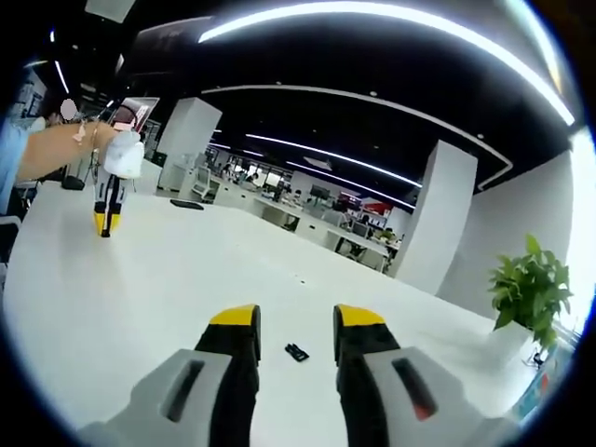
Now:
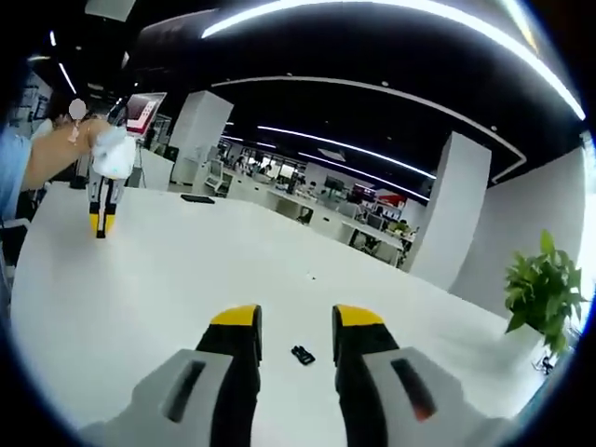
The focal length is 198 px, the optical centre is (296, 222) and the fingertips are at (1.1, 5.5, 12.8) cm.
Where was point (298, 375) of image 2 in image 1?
[294, 372]
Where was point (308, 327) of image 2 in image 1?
[303, 326]
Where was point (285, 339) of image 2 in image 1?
[279, 337]
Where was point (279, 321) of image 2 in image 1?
[275, 322]
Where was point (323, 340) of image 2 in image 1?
[320, 340]
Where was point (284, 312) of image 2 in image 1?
[277, 313]
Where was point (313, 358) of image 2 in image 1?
[307, 356]
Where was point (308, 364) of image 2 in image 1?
[302, 361]
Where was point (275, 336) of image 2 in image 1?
[271, 335]
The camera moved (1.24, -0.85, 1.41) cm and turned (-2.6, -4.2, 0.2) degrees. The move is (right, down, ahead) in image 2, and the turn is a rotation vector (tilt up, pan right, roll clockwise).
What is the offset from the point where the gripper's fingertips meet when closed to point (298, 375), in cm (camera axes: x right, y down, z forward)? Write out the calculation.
In image 1: (294, 372)
Lens distortion: too large to triangulate
Depth by eye ≈ 18.7 cm
Right of the camera ≈ 0.2 cm
Down from the camera ≈ 18.5 cm
From the fingertips = (right, down, depth) − fingertips = (0.2, 18.5, 18.7) − (1.1, 5.5, 12.8) = (-0.9, 13.0, 5.9) cm
Between the fingers? no
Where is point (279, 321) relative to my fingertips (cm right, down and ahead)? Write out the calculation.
In image 1: (275, 322)
Lens distortion: too large to triangulate
Depth by eye ≈ 28.1 cm
Right of the camera ≈ -2.6 cm
Down from the camera ≈ 15.5 cm
From the fingertips = (right, down, depth) − fingertips = (-2.6, 15.5, 28.1) − (1.1, 5.5, 12.8) = (-3.7, 10.0, 15.3) cm
Between the fingers? no
